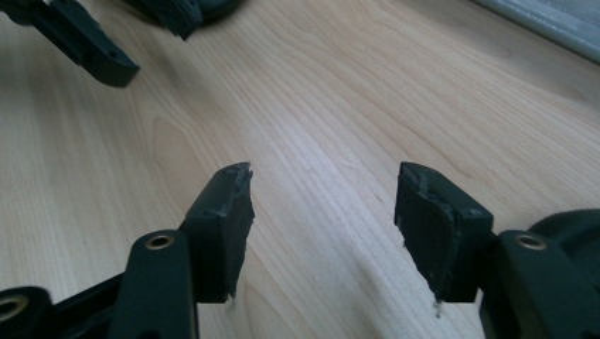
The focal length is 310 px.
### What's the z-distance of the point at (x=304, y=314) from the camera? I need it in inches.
5.4 in

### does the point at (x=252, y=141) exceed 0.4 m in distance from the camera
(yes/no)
no

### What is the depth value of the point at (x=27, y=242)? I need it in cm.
16.8 cm

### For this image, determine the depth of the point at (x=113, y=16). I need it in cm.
27.2 cm

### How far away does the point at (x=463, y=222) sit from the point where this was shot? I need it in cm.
6.6 cm

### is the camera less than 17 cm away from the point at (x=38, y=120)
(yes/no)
no

